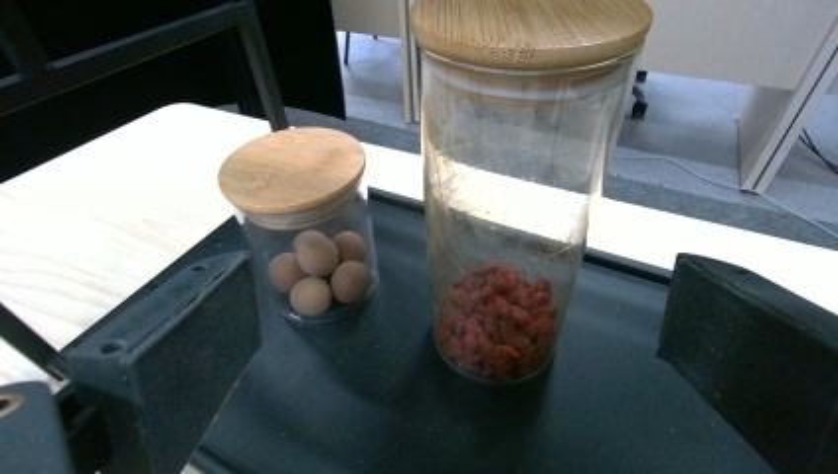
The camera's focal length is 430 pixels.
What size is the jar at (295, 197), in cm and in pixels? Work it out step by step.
Actual size ~ 10.2 cm
Edges: (287, 129), (310, 321)
Size in the image = sqrt((310 - 287)**2 + (321 - 129)**2) = 193 px
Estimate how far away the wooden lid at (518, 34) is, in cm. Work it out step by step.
Actual size ~ 5.8 cm
Edges: (416, 34), (645, 34)
Size in the image = 645 - 416 = 229 px
Depth = focal length * actual size / size in the image = 430 * 5.8 / 229 = 10.9 cm
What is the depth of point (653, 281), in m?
0.25
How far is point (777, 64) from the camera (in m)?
1.14
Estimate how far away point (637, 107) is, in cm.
174.4
